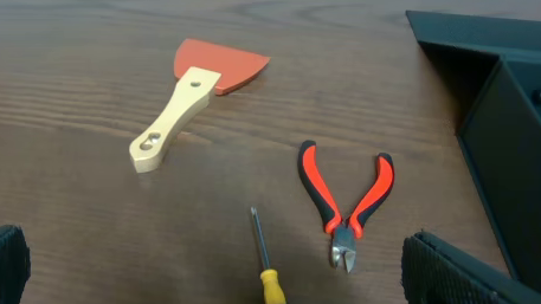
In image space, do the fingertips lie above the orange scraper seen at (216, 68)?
No
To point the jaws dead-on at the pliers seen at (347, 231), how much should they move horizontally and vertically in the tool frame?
8.7 centimeters to the right and 10.8 centimeters down
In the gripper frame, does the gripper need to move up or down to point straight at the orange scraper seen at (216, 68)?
Down
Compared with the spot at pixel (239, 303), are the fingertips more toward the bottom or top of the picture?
Top
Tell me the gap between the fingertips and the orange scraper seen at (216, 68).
Approx. 30.2 centimeters
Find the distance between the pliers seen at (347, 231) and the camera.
Approx. 25.3 centimeters
